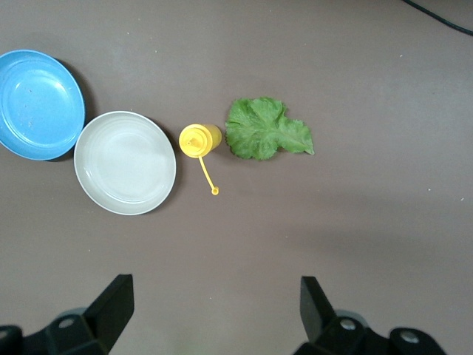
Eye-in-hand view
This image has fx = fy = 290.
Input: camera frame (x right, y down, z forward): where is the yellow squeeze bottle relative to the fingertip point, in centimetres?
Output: -4.4, -11.4, 22.3
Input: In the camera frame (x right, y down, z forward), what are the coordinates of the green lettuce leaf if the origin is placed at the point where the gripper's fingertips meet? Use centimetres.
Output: 4.8, -15.1, 35.1
